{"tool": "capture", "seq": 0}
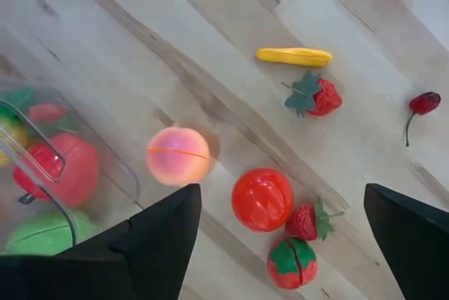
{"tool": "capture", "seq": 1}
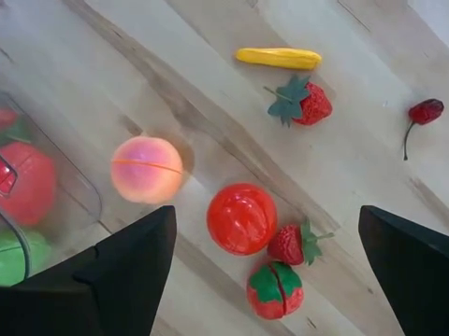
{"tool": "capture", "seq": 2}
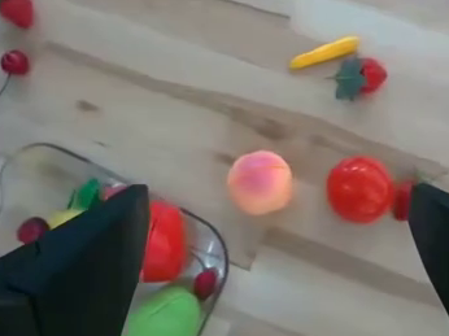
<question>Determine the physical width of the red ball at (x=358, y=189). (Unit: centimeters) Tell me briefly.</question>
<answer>From the image, the width of the red ball at (x=358, y=189) is estimated at 5.1 cm.</answer>
